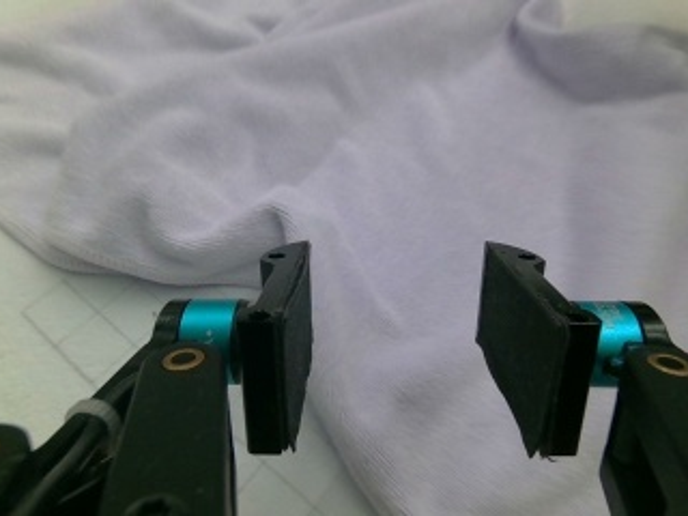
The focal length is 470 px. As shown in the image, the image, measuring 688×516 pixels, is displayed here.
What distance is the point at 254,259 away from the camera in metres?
0.21

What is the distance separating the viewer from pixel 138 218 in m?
0.20

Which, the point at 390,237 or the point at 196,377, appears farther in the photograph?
the point at 390,237

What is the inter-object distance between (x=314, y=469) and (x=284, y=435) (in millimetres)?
96

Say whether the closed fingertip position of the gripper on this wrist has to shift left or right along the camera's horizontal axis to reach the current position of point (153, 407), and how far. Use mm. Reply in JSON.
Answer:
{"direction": "left", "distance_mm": 36}

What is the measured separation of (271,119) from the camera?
0.872ft

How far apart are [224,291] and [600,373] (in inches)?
6.34

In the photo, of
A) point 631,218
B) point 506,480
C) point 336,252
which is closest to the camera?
point 506,480

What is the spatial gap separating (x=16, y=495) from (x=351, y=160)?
8.71 inches

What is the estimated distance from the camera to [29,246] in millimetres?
213

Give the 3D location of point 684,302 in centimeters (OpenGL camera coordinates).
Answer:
(16.0, -2.1, -21.4)

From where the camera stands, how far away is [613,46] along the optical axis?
1.058 ft

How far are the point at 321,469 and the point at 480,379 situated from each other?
0.235 feet

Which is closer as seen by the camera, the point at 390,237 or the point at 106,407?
the point at 106,407

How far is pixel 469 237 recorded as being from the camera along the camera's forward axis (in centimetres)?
22.8

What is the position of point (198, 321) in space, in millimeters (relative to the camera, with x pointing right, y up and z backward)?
(-25, -11, -81)

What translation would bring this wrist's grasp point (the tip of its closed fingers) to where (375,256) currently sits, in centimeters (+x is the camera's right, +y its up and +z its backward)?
(0.3, 0.8, -10.5)

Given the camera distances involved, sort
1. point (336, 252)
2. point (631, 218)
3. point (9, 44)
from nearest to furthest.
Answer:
point (336, 252), point (631, 218), point (9, 44)

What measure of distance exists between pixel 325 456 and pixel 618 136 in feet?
0.82

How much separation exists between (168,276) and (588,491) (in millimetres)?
185

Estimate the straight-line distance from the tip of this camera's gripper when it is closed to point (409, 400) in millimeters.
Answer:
84

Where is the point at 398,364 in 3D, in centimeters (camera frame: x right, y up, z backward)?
(2.2, -4.3, -18.9)

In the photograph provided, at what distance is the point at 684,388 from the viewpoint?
0.06 m

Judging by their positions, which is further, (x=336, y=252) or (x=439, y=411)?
(x=336, y=252)

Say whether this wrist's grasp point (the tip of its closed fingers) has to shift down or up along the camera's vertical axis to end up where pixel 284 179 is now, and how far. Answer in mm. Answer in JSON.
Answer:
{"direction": "up", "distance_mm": 48}

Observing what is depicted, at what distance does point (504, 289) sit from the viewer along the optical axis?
0.09 metres

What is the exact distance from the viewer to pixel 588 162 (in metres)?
0.26
